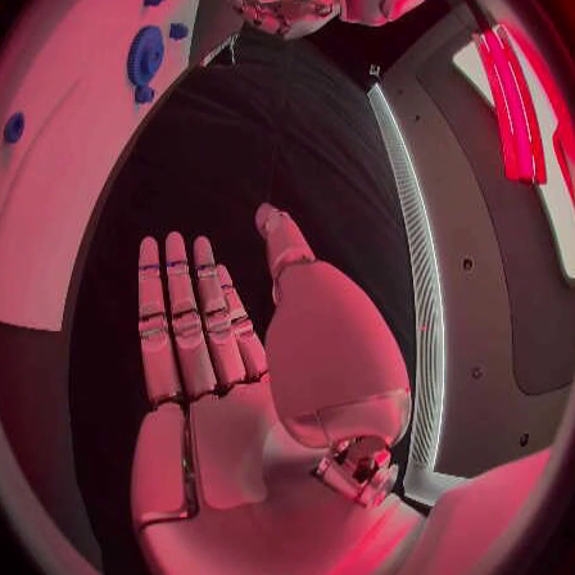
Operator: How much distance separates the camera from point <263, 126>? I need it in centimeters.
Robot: That's 66.9 cm.
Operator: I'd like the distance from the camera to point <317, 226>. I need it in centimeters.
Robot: 72.0 cm.
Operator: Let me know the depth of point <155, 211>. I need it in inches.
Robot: About 15.7 in from the camera.
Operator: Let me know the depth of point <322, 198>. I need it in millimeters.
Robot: About 773 mm from the camera.
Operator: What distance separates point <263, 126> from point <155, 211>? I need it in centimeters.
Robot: I get 58.0 cm.
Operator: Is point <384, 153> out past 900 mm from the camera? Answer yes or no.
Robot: Yes
